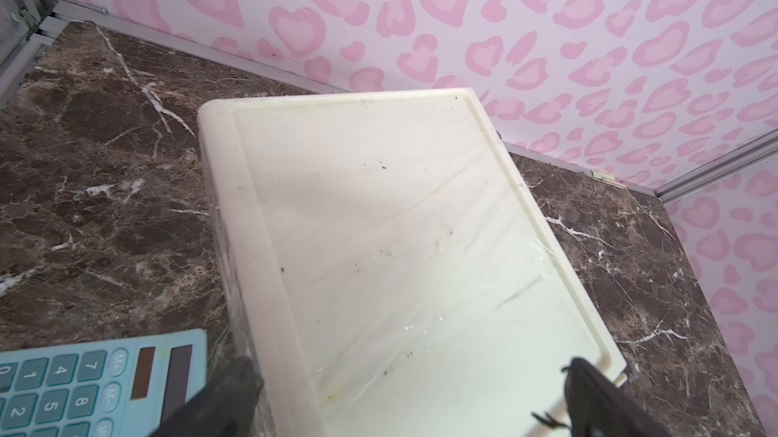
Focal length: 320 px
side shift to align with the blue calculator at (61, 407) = left: 24.3 centimetres
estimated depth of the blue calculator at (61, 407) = 22.5 centimetres
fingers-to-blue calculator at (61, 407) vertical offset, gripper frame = down: 14.0 centimetres
